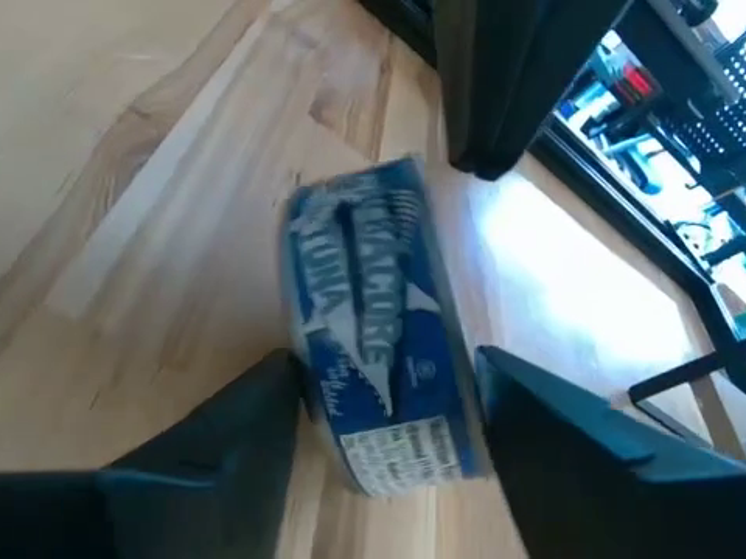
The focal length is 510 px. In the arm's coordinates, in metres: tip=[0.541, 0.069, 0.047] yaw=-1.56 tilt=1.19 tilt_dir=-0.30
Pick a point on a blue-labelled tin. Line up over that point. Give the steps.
Blue-labelled tin: at (375, 365)
Where the gripper would land: (276, 445)
Offset right in the picture ≈ -0.015 m (measured in the arm's xy plane; from this camera angle, the point appears right of the landing spot)
Offset up in the picture ≈ -0.012 m (measured in the arm's xy plane; from this camera angle, the point appears above the landing spot)
Picture right, in the arm's axes = (cos(yaw), sin(yaw)) = (cos(-1.56), sin(-1.56)) = (0.011, -1.000)
Picture up, in the arm's axes = (-sin(yaw), cos(yaw)) = (1.000, 0.011)
Move = offset right × picture right + offset up × picture up = -0.015 × (0.011, -1.000) + (-0.012) × (1.000, 0.011) = (-0.012, 0.015) m
Target = tip + move = (0.541, 0.069) + (-0.012, 0.015) = (0.529, 0.084) m
Length of the move = √((-0.012)² + 0.015²) = 0.019 m
Lined up before the move (within 0.02 m)? 0.019 < 0.02, so yes
